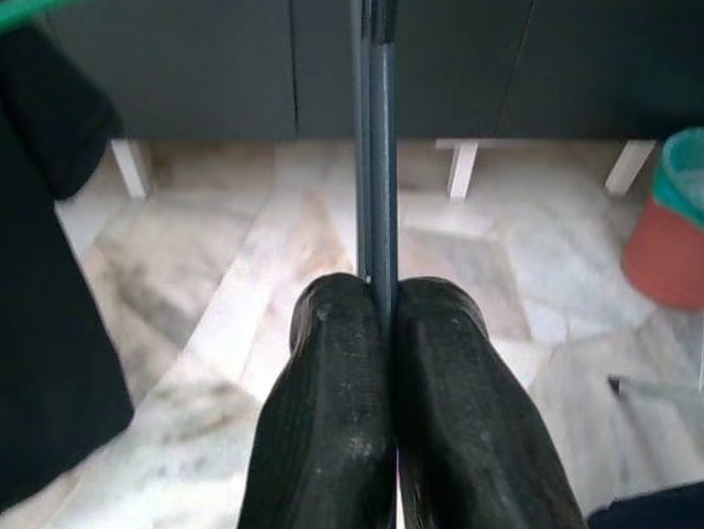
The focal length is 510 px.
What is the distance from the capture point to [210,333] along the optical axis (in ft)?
2.944

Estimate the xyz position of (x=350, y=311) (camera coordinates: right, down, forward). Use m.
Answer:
(0.000, 0.007, 0.077)

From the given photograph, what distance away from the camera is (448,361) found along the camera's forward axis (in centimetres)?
6.6

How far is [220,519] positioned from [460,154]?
2.616 ft

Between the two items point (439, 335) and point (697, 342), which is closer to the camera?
point (439, 335)

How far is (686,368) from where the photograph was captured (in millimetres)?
876

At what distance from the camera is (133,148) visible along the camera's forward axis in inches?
40.49

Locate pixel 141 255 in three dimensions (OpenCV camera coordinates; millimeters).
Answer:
(-431, -18, 1011)

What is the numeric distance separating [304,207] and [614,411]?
71.8cm

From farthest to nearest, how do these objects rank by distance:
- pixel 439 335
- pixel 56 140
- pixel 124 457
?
pixel 124 457 > pixel 56 140 > pixel 439 335

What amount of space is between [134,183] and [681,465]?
1152 mm

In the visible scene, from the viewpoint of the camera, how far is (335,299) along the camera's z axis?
8.1 centimetres

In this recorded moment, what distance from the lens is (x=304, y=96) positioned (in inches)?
33.22

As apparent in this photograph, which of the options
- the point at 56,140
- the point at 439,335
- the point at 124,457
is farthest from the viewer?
the point at 124,457

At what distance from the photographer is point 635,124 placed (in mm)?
913

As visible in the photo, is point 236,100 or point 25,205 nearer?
point 25,205

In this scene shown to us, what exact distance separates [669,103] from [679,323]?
40.5cm

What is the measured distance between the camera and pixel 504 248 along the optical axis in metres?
1.047

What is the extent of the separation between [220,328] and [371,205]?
862 millimetres

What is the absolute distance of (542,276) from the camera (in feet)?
3.272

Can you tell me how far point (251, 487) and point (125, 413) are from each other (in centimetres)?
66.9

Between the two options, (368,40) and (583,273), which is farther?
(583,273)

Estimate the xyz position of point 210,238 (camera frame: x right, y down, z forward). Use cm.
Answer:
(-29.9, -5.5, 105.1)
